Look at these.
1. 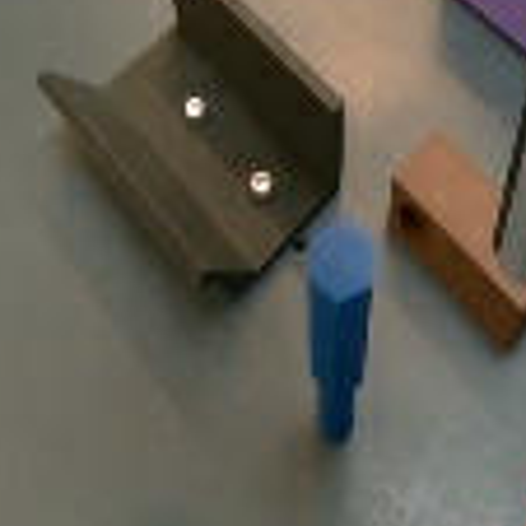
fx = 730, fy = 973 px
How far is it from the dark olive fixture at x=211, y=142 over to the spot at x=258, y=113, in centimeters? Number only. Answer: 2.6
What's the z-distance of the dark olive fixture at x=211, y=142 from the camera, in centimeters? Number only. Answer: 36.5
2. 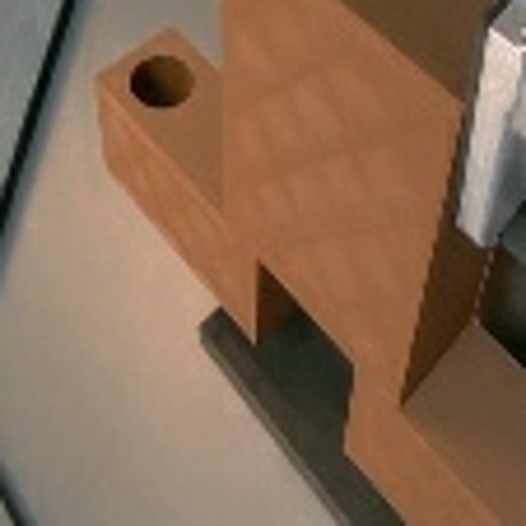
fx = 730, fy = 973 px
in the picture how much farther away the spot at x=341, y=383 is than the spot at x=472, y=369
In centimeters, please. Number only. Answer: 5.2
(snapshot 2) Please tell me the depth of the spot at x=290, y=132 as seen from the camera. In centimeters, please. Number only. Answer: 15.3
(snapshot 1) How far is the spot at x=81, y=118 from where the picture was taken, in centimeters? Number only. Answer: 33.4
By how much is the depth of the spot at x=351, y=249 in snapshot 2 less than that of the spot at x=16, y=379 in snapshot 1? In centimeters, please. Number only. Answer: 17.3
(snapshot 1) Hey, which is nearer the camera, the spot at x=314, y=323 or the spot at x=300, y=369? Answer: spot at x=314, y=323
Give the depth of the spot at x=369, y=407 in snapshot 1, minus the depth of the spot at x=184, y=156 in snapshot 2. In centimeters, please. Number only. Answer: 10.3
